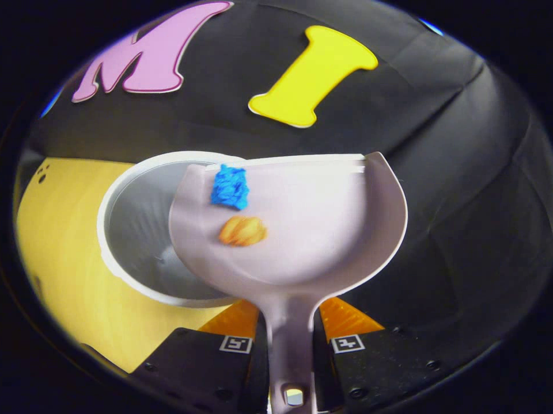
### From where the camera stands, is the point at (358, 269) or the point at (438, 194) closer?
the point at (358, 269)

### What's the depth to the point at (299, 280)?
approximately 135 mm

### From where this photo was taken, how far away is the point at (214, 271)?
approximately 126 mm

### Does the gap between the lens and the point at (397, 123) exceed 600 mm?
no

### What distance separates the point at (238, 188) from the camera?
approximately 174 mm

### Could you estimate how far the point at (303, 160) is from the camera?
approximately 183 mm

